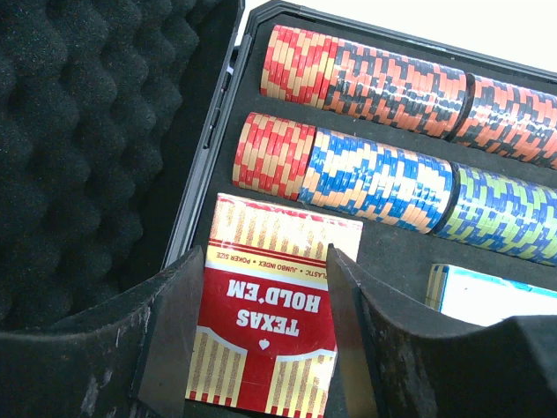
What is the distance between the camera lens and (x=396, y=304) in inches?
3.39

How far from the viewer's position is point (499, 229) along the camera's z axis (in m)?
0.162

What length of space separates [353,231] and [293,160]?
43 millimetres

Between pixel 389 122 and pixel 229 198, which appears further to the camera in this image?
pixel 389 122

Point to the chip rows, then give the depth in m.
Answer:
(383, 175), 0.161 m

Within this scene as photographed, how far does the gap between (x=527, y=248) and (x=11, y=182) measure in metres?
0.214

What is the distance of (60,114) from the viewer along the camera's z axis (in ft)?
0.373

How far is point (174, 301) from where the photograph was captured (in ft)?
0.343

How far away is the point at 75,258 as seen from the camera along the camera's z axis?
0.134m

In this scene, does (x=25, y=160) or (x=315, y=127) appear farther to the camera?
(x=315, y=127)

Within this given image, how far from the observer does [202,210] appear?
0.572 feet

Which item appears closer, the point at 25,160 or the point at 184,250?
the point at 25,160

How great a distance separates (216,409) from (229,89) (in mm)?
159

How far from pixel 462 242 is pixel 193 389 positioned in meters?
0.145

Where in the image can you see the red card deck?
(264, 316)

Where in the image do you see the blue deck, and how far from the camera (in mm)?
(498, 294), 156 mm

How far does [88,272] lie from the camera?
0.140 m

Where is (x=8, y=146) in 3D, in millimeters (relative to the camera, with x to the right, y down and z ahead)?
(-80, -18, 101)

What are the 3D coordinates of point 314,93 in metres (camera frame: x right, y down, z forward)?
(0.018, -0.059, 0.178)

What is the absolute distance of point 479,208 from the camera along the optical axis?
16.0 cm
